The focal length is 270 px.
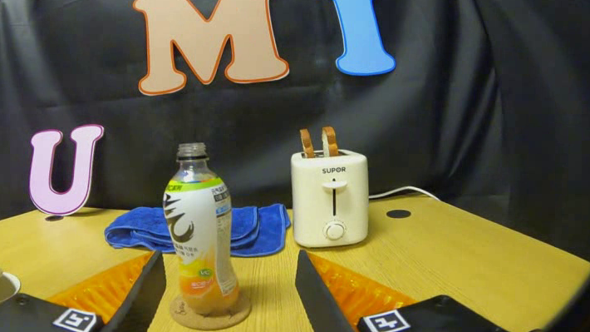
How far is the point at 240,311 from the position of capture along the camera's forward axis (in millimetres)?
238

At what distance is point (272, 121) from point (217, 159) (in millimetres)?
166

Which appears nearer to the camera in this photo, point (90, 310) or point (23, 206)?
point (90, 310)

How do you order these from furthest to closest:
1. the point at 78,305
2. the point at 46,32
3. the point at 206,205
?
the point at 46,32, the point at 206,205, the point at 78,305

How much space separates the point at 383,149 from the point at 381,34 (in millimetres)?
333

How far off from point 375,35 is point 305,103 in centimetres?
28.2

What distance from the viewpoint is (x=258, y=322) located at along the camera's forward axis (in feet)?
0.74

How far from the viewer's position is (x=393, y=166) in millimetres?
630

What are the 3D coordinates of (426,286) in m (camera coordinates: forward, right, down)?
(0.258, 0.168, 0.165)

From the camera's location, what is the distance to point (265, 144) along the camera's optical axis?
2.000 ft

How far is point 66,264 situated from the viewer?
276mm

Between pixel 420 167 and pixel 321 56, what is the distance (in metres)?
0.40

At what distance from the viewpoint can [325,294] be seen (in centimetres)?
10.7

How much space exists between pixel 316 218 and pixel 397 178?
33.9 cm

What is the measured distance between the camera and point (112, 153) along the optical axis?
56.3cm

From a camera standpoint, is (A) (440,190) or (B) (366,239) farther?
(A) (440,190)

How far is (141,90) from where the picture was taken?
53.8cm

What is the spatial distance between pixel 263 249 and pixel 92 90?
618 mm

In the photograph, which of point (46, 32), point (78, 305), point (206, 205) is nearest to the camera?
point (78, 305)

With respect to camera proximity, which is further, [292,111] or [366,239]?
[292,111]

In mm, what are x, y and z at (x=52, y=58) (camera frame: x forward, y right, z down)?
(455, -692, -348)

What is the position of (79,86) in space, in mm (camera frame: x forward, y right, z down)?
(497, -571, -237)

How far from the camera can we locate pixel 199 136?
1.906ft
